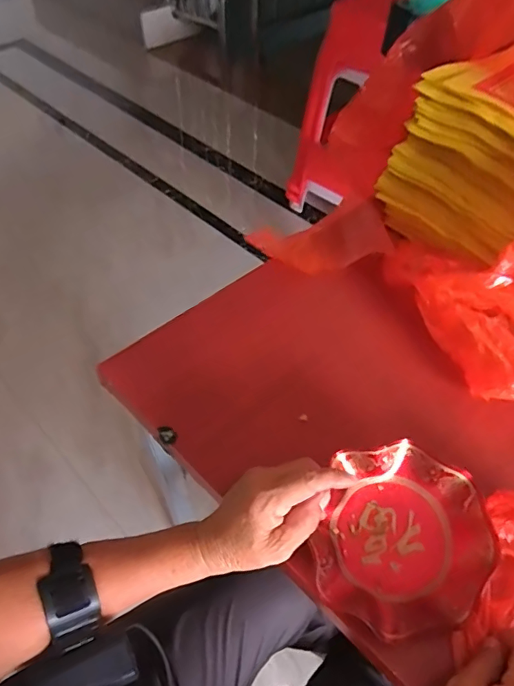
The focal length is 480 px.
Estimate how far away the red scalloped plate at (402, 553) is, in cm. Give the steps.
Edge pixels: (403, 439), (403, 639)
Real size: about 15.4 cm
Apparent size = 639 - 439 = 200 px
Distance from the camera = focal length * real size / apparent size = 480 * 15.4 / 200 = 37.0 cm
